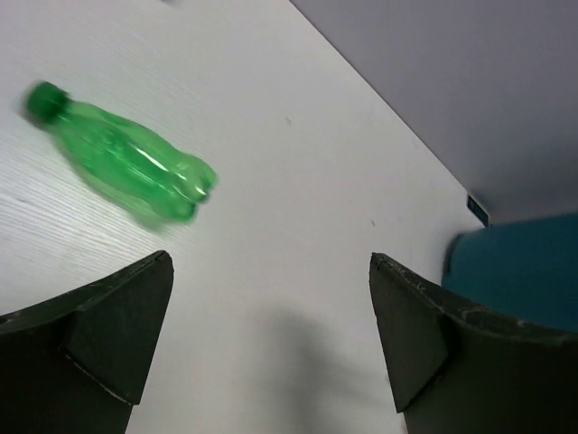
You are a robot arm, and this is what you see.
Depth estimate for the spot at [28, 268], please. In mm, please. It's 277 millimetres away.
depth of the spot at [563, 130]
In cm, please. About 56.0 centimetres from the camera.
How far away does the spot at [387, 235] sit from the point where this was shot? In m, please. I'd estimate 0.567 metres.
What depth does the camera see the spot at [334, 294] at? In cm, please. Somewhere near 47.9 centimetres.
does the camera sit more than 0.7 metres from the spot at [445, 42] No
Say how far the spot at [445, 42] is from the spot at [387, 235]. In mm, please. Best guess: 289 millimetres.
